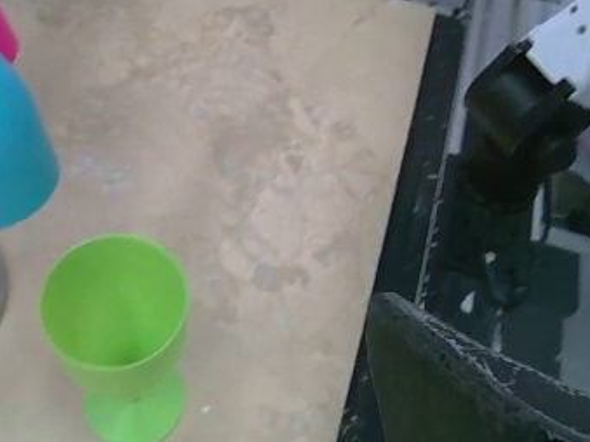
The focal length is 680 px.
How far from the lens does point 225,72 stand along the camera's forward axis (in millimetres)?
703

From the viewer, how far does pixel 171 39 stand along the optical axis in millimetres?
721

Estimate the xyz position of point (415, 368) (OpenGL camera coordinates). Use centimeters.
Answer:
(2.0, -2.5, -12.2)

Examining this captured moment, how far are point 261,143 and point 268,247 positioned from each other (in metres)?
0.117

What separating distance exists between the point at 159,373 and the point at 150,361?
0.096ft

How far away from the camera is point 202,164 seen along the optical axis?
0.633 meters

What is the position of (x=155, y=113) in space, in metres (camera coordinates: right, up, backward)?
(-0.138, 0.106, -0.659)

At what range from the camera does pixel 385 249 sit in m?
0.608

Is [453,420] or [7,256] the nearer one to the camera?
[453,420]

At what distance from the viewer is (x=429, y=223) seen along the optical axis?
0.628 meters

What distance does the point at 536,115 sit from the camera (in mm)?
519

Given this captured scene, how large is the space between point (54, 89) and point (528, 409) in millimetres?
652

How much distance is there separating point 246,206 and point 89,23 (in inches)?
11.61

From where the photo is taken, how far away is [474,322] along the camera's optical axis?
1.886ft

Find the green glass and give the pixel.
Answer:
(115,331)

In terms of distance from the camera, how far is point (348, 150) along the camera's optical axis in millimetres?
663

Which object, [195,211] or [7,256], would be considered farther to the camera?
[195,211]
